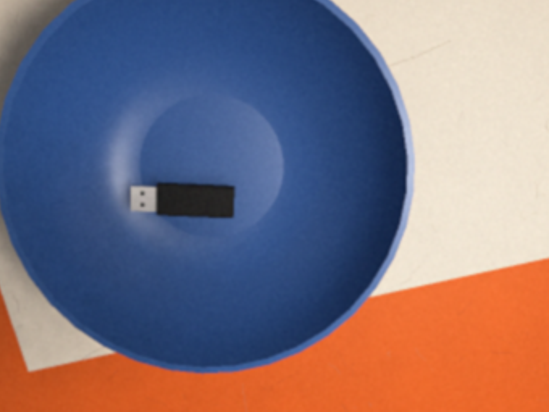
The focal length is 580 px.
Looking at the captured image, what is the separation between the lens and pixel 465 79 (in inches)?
11.18

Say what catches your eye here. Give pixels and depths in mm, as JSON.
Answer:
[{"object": "bowl", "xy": [205, 115], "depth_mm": 273}, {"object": "plug", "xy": [184, 199], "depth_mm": 271}]

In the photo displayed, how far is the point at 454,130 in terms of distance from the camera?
28.8 centimetres

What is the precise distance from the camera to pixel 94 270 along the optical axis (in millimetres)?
260

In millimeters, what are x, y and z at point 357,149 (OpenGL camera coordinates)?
(37, 25, -263)

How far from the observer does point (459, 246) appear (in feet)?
0.985

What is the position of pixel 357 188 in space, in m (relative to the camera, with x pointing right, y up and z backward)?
(0.038, 0.008, -0.266)

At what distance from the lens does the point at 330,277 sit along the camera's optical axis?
0.267 metres

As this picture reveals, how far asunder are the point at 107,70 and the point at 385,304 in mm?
178

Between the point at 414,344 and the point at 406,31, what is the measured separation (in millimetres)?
159

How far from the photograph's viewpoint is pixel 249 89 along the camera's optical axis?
0.891ft

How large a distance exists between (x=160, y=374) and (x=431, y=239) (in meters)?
0.157

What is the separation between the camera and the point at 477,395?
1.045 feet

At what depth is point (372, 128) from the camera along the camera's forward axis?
253mm
